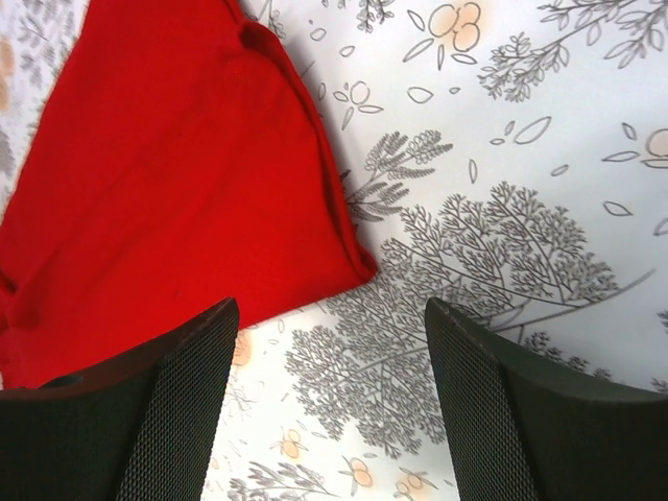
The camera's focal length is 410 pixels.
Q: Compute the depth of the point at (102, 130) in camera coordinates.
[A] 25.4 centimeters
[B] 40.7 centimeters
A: A
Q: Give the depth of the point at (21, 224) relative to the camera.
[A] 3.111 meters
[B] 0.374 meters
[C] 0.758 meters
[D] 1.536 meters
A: B
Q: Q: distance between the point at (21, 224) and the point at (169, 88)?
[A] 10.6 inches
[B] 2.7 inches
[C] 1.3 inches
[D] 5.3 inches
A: A
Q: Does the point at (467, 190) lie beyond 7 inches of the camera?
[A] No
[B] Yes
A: A
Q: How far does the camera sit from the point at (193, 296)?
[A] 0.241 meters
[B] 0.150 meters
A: A
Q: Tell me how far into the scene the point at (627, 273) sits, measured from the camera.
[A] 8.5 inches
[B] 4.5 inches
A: B
